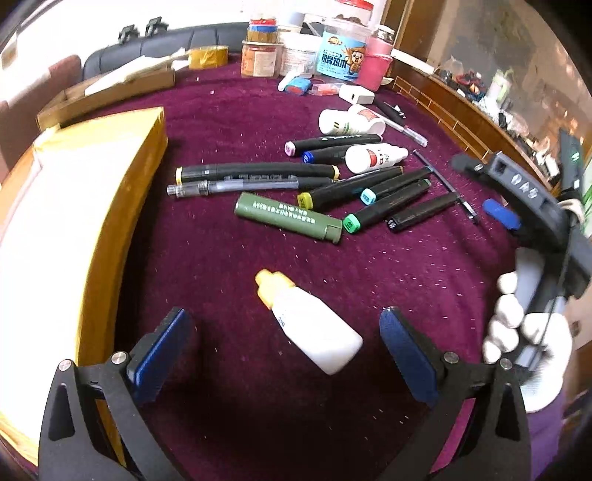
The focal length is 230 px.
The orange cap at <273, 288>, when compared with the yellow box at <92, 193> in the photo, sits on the right.
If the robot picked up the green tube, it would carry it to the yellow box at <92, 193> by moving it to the left in the frame.
